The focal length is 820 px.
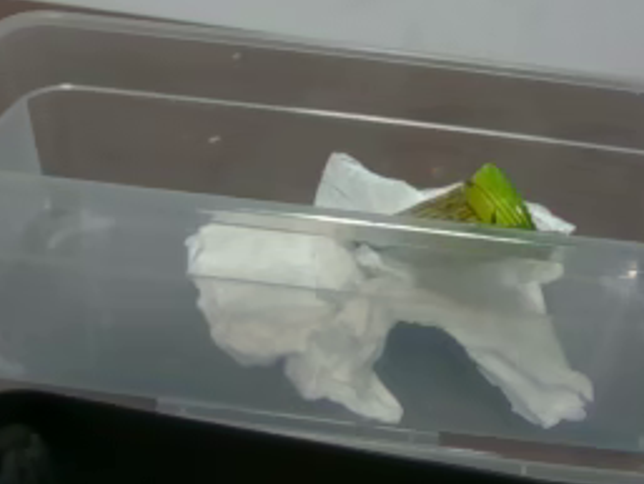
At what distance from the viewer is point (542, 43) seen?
589 millimetres

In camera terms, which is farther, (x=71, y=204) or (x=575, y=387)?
(x=575, y=387)

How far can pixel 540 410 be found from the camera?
0.30 m

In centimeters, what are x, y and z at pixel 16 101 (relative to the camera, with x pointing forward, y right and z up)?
(35.4, -12.8, 6.0)

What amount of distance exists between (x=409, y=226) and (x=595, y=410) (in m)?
0.12

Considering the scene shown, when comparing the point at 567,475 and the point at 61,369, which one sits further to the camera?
the point at 61,369

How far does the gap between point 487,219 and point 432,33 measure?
0.38 metres

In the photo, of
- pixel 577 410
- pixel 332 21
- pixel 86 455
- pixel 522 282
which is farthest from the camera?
pixel 332 21

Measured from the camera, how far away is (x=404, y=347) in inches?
11.24

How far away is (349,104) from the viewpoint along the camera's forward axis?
1.186 ft

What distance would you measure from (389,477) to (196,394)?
8.8cm

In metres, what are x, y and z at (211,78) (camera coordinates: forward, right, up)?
(0.365, -0.048, 0.073)

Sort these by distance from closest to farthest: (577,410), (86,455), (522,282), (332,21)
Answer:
(522,282) → (86,455) → (577,410) → (332,21)

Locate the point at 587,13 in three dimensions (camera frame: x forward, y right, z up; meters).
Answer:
(0.568, 0.194, 0.166)

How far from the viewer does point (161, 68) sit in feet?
1.20

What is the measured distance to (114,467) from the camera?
0.913 ft

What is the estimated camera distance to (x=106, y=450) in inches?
10.79

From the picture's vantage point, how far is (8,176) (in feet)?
0.85

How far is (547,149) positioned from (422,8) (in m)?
0.27

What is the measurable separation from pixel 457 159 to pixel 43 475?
29.1 centimetres

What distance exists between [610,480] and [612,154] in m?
0.14

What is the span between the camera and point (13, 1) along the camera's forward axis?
0.66 metres

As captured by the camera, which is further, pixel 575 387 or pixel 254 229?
pixel 575 387
